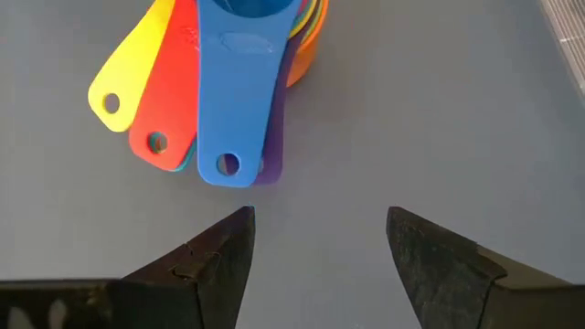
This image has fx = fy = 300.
> how far is the blue handle at column 242, row 46 off the gripper line vertically in the hand cam
Jog 6.2cm up.
> What is the distance between the camera and the blue handle at column 242, row 46?
Roughly 13.8cm.
> Lateral shift needed to align the end effector with the blue handle at column 242, row 46?
3.5cm left.
